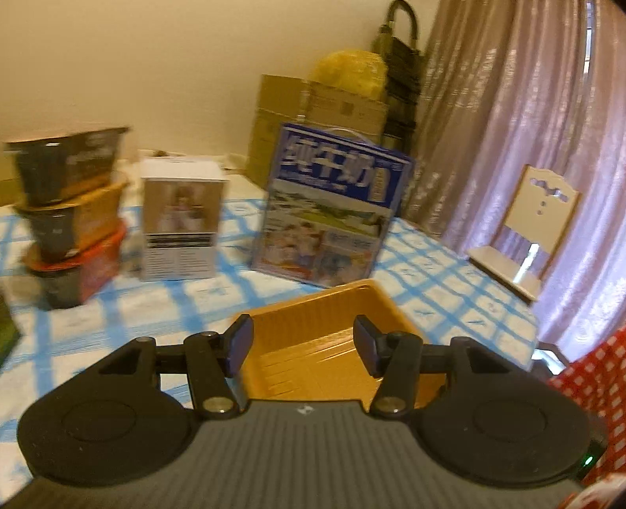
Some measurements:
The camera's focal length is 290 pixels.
Measured from the camera, the point at 354,16 is 121 cm away.
The point at 354,16 lies at a distance from the point at 374,151 of about 138 cm.
The range from the camera to the point at 305,52 is 119 cm.
Seen from the camera, the point at 415,224 lies at a depth of 192 cm.
The point at 118,251 sits 41 cm from the camera.
